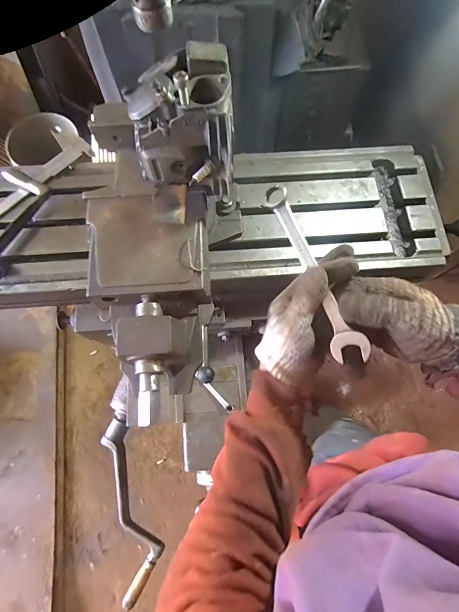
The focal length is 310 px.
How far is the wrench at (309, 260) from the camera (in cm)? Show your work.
Edges: (270, 187), (364, 363)
Real size across the view: about 22.1 cm
Apparent size = sqrt((364 - 270)^2 + (363 - 187)^2) = 200 px
Distance from the camera = focal length * real size / apparent size = 310 * 22.1 / 200 = 34.3 cm
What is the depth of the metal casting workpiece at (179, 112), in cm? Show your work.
Edges: (217, 42), (225, 202)
Real size across the view: about 17.6 cm
Apparent size = sqrt((225 - 217)^2 + (202 - 42)^2) = 160 px
Distance from the camera = focal length * real size / apparent size = 310 * 17.6 / 160 = 34.1 cm
